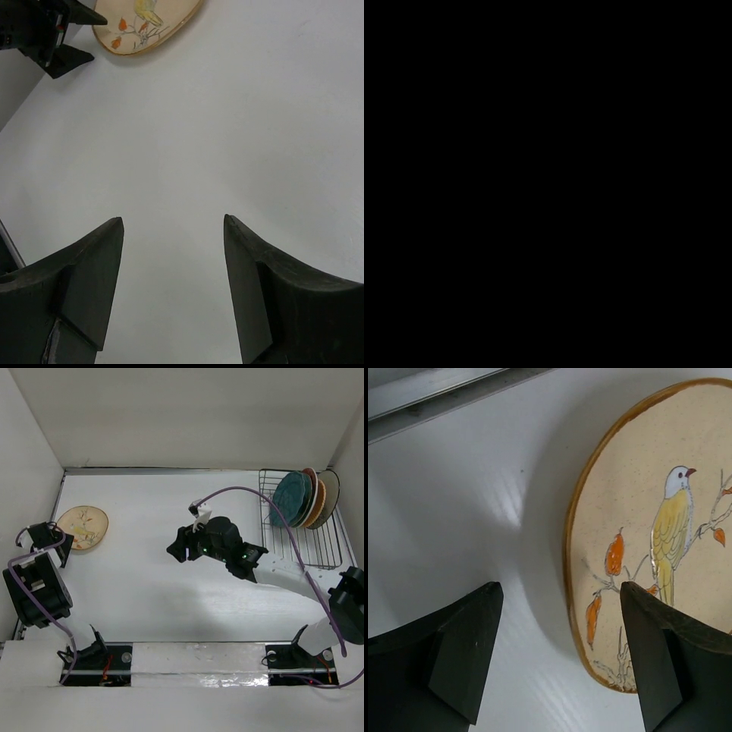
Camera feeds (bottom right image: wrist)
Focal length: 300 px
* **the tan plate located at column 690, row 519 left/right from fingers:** right: 8.6 cm
